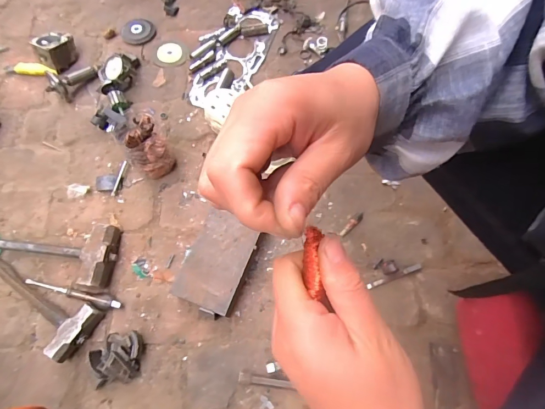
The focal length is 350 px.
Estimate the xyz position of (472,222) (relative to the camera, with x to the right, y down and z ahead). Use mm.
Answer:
(263, 23, 465)

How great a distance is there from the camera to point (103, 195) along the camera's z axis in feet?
2.598

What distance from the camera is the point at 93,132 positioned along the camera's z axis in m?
0.843

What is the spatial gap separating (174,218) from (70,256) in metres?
0.228

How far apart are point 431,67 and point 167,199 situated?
0.656 metres

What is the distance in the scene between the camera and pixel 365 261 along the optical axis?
0.744 meters

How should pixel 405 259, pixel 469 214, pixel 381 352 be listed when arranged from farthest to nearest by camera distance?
pixel 405 259
pixel 469 214
pixel 381 352

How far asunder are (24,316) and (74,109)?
47.9cm

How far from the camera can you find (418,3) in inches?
10.09

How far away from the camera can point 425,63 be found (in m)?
0.232

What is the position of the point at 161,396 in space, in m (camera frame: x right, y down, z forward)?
(-0.206, 0.355, 0.655)

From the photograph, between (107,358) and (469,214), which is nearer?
(469,214)

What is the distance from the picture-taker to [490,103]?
0.969 ft

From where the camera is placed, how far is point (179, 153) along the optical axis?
833 millimetres

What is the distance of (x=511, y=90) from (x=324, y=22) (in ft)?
2.579

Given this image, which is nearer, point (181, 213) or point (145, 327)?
point (145, 327)

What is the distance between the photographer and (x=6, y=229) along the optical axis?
2.520 feet

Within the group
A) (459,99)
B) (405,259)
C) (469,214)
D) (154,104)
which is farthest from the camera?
(154,104)

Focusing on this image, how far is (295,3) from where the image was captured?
0.949m

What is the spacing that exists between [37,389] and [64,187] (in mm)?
409

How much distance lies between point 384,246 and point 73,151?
74.2cm

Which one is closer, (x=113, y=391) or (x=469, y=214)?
(x=469, y=214)

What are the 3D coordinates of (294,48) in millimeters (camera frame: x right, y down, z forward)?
(56, -405, 917)
